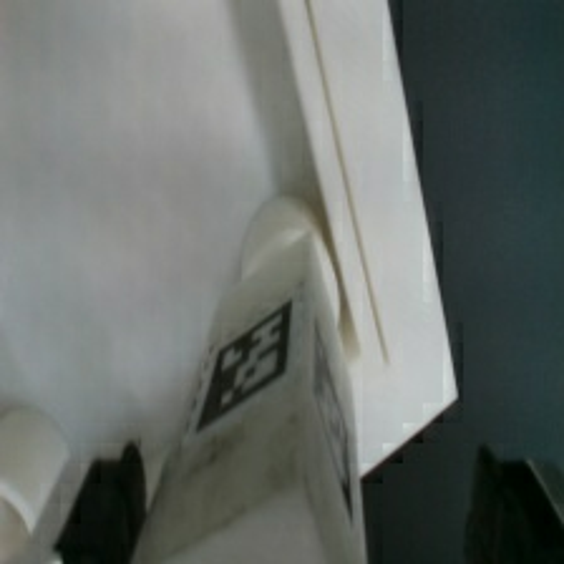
(1) Which one is deeper in the image, point column 174, row 537 or point column 232, row 149?
Solution: Point column 232, row 149.
(2) What's the distance from my viewpoint to point column 260, row 248?
Solution: 133 mm.
(3) How far is point column 26, row 343 from where the picture was taken?
Solution: 158 mm.
(4) Point column 396, row 240 from point column 174, row 537, distance?
Solution: 91 mm.
